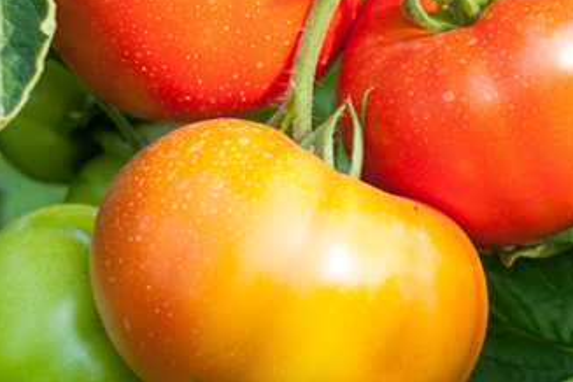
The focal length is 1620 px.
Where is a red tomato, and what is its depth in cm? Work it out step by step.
Location: (286, 291)
Opposite edges: (100, 211), (468, 372)
Size in pixels = √((468 − 100)² + (372 − 211)²) = 402 px
True size ≈ 8.3 cm
Depth = focal length × true size / size in pixels = 1620 × 8.3 / 402 = 33.4 cm
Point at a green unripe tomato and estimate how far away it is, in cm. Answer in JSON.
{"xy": [60, 370], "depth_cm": 36.1}
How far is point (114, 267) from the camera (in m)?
0.339
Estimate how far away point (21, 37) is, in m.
0.333
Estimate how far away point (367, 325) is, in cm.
33.4
